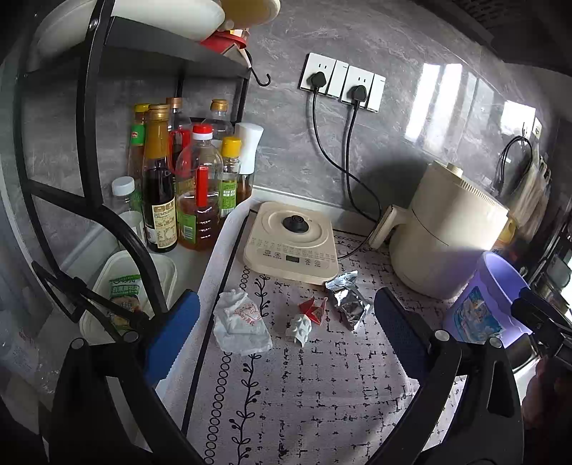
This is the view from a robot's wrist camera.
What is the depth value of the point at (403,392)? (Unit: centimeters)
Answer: Approx. 22.0cm.
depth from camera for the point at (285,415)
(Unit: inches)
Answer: Approx. 7.4in.
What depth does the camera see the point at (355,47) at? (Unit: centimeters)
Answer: Approx. 33.4cm.
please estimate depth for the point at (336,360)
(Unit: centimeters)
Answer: Approx. 26.5cm.
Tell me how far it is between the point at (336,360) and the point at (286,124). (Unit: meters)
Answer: Approx. 0.461m.
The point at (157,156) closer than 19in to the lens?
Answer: Yep.
